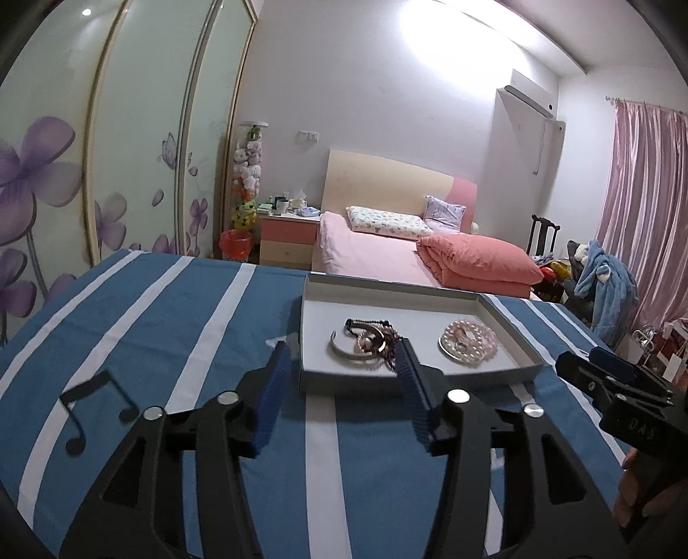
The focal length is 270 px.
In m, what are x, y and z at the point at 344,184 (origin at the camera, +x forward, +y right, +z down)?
(2.141, 0.016, -0.799)

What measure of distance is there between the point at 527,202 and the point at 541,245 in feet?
2.083

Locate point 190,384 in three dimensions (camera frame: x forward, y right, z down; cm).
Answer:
(20.9, -14.5, 10.1)

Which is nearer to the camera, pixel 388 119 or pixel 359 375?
pixel 359 375

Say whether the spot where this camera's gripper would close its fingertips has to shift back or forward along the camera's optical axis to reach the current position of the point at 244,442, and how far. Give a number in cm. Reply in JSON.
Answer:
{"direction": "back", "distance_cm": 7.1}

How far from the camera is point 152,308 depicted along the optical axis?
0.291m

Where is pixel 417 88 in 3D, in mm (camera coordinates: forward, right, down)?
(1877, 674, -1720)

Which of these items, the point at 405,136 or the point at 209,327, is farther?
the point at 405,136

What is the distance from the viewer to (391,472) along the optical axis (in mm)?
170

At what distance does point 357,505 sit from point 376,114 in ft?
7.989

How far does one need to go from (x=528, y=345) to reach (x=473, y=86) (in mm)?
2737

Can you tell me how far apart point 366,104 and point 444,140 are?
0.806 meters

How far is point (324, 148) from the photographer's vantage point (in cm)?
205.4

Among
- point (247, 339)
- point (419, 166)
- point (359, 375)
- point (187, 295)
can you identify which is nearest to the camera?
point (359, 375)

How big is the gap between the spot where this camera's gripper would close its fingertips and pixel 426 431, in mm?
69

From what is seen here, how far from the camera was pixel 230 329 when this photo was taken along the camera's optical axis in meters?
0.299

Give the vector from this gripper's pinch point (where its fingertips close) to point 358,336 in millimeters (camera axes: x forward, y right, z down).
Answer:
(192, 20, 36)

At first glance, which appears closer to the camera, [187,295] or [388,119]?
[187,295]

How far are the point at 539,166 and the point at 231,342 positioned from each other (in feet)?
11.350

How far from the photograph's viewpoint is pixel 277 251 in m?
2.037

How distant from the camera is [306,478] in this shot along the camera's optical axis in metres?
0.157

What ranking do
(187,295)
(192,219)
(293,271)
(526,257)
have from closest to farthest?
(187,295)
(293,271)
(526,257)
(192,219)

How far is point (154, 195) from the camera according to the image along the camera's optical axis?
1.020 metres

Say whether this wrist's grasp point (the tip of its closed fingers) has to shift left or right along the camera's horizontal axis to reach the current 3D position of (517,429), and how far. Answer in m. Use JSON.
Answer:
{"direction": "right", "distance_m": 0.053}

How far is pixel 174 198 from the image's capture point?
4.053 ft

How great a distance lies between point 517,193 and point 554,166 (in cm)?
73.8

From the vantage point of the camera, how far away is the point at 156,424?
0.054 metres
